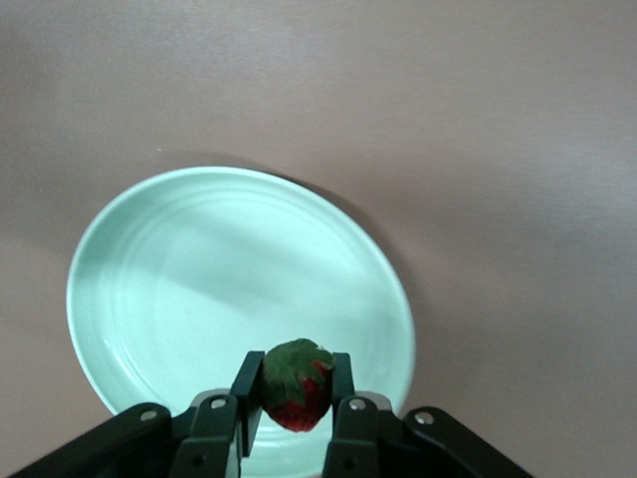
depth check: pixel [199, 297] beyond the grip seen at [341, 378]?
Yes.
